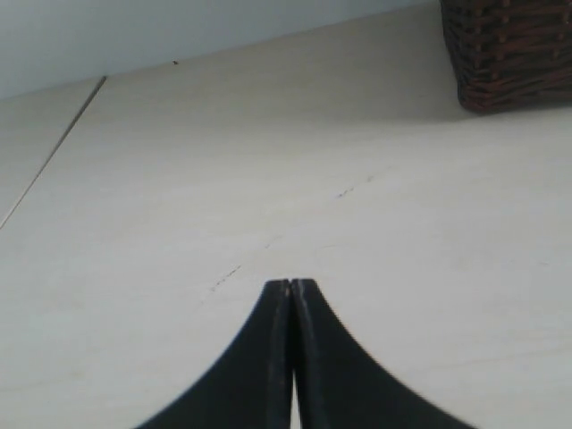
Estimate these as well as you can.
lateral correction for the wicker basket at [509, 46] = right
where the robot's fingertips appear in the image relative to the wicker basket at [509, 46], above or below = below
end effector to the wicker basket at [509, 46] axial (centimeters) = 26.7
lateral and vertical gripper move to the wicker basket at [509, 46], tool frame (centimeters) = right: 17.6, up: 5.8
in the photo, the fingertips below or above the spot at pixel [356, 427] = above
